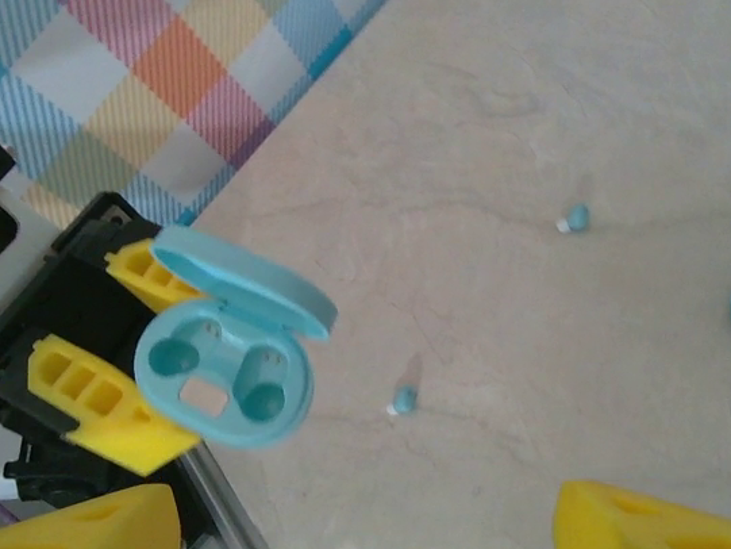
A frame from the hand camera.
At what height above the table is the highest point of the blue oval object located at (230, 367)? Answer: approx. 0.313 m
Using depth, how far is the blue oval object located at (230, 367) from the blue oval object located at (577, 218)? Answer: approx. 0.351 m
